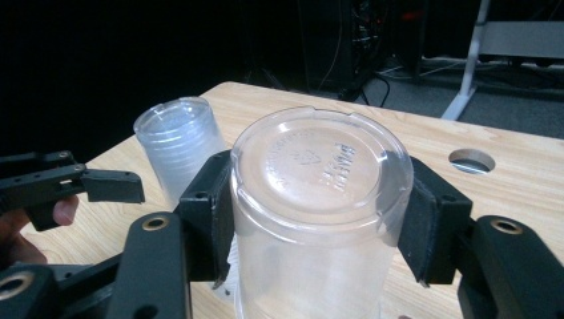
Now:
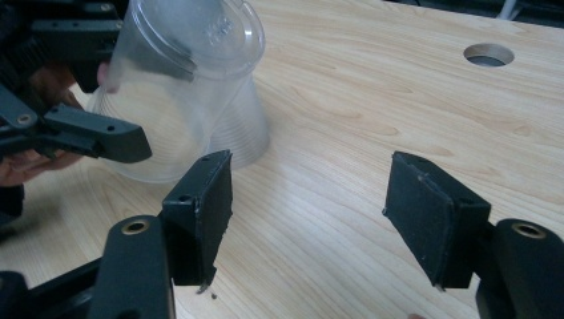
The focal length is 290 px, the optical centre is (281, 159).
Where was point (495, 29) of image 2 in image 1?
[471, 135]
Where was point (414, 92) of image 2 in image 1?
hidden
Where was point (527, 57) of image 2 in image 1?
[507, 163]
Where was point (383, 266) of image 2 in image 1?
out of view
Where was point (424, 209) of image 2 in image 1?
on the gripper
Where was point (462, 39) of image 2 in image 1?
[444, 144]
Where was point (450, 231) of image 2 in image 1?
on the gripper
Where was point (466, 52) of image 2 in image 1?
[451, 157]
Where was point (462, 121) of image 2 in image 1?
hidden
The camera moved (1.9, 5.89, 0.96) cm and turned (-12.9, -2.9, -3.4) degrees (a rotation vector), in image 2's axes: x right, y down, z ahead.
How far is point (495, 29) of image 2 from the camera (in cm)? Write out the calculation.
Match in image 1: (471, 135)
Lens distortion: small
Without the rotation = (471, 135) rotated by (12.9, 2.9, 3.4) degrees = (505, 78)
Shift in y = 78 - 29 = 49 px
Pixels from centre = 78 - 159 = -81 px
Depth = (focal length · move down - pixels from centre · move ahead) / shift = (290 · 5.89 - (-81) · 0.96) / 49 = (1708.1 - (-77.76)) / 49 = 1785.86 / 49 = 36.4 cm
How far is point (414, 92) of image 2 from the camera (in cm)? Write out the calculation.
Match in image 1: hidden, so can't triangulate
Estimated depth ≈ 31.3 cm
